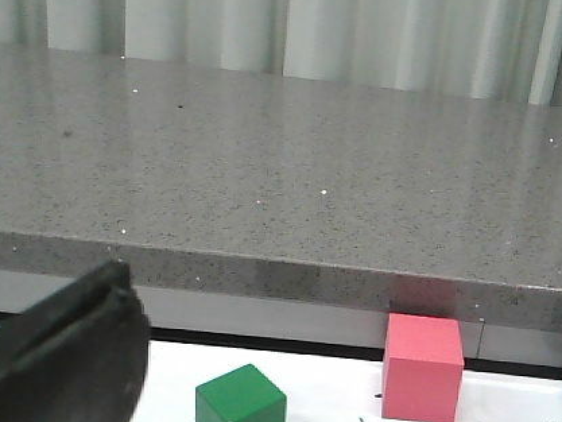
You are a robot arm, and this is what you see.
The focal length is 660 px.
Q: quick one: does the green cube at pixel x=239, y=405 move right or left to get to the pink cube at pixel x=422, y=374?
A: Right.
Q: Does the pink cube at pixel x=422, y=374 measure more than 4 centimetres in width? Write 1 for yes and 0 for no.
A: 1
